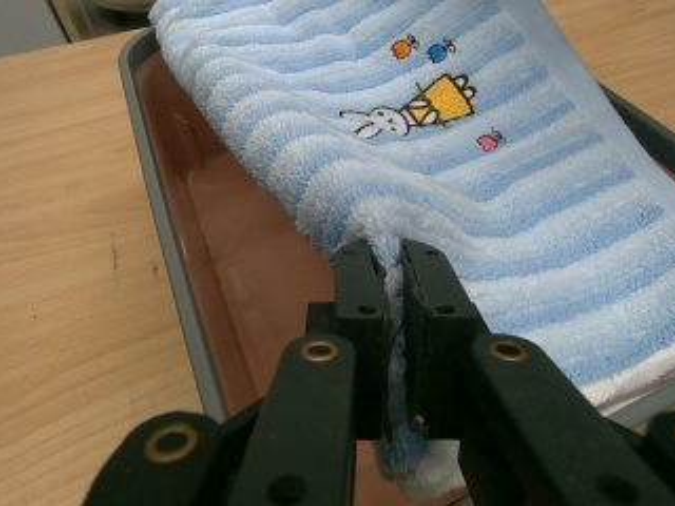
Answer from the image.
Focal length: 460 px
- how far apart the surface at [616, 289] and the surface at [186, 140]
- Straight line: 243 mm.
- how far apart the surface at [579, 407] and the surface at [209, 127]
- Straight line: 280 mm.
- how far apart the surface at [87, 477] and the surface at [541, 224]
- Straight line: 209 mm.
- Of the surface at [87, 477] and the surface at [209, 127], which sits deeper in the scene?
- The surface at [209, 127], by depth.
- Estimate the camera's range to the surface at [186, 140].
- I'd estimate 284 mm.
